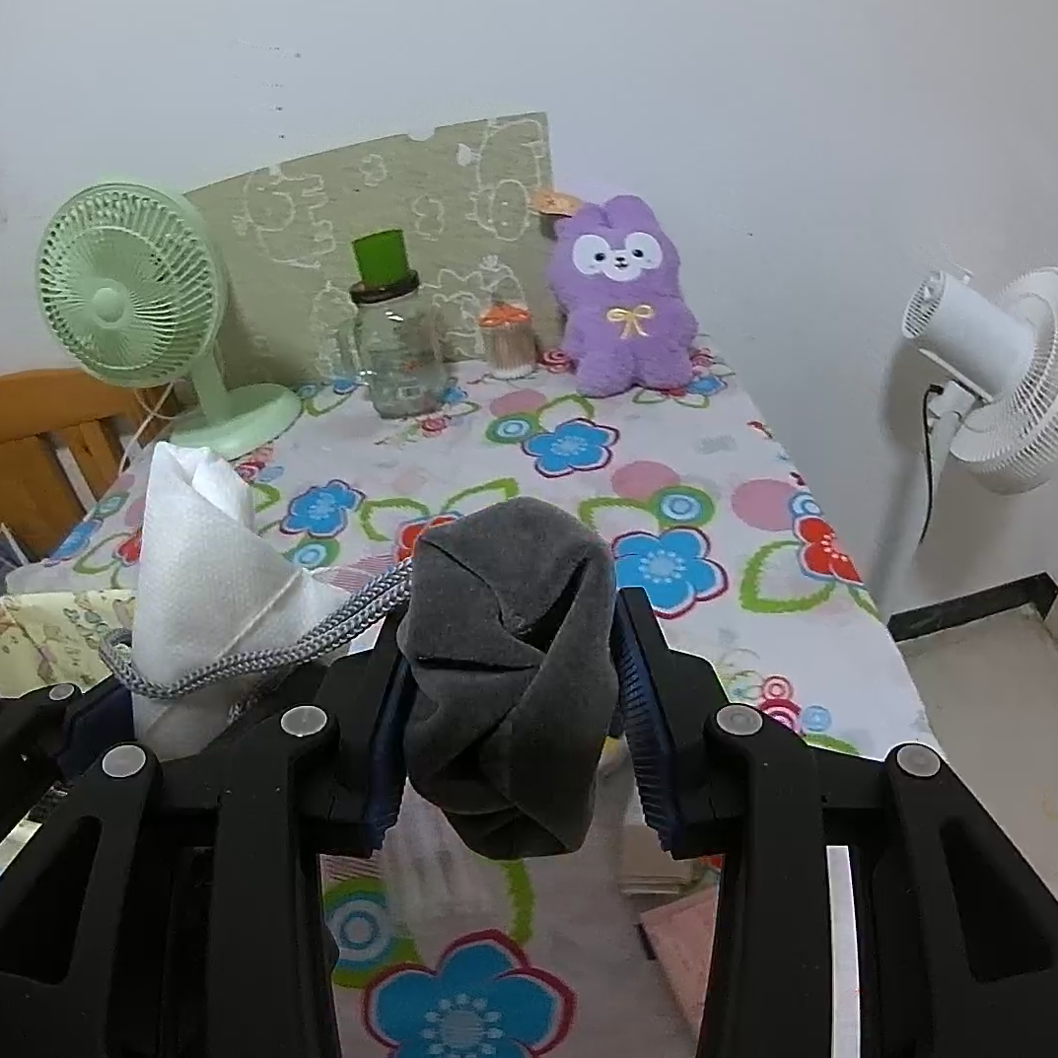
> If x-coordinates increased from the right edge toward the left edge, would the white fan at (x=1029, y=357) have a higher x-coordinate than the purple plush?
No.
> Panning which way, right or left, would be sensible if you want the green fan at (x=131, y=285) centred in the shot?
Left.
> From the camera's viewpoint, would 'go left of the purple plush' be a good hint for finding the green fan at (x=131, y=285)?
Yes.
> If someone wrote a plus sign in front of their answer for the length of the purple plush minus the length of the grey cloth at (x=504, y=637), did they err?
No.
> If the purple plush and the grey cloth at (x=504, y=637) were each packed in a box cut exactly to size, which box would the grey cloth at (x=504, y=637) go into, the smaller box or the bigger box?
The smaller box.
